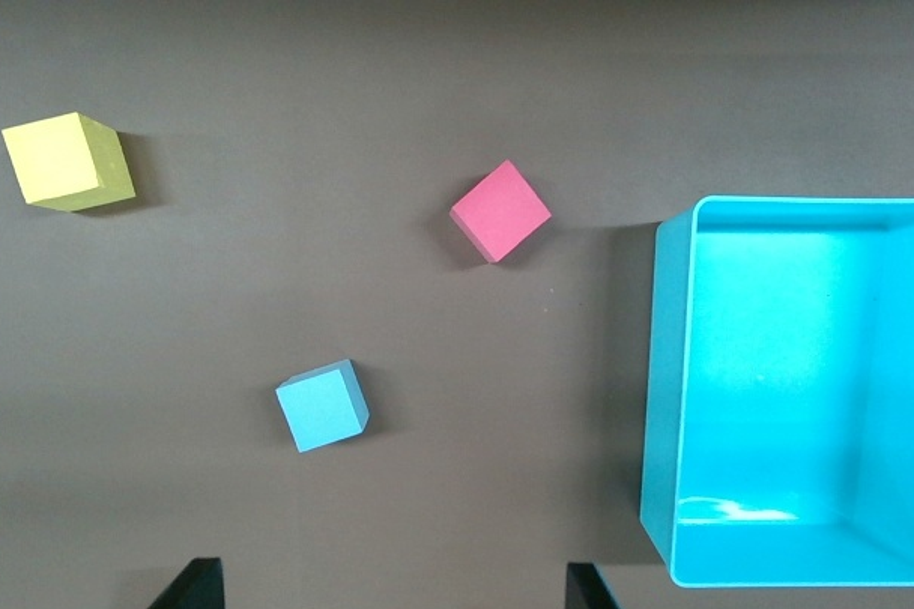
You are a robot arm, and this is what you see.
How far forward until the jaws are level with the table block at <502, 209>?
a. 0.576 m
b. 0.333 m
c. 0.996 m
b
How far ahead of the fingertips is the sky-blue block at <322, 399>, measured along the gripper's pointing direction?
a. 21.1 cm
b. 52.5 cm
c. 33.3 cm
c
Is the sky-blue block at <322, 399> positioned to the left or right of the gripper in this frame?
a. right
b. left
b
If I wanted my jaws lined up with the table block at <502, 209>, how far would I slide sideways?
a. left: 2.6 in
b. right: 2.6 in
b
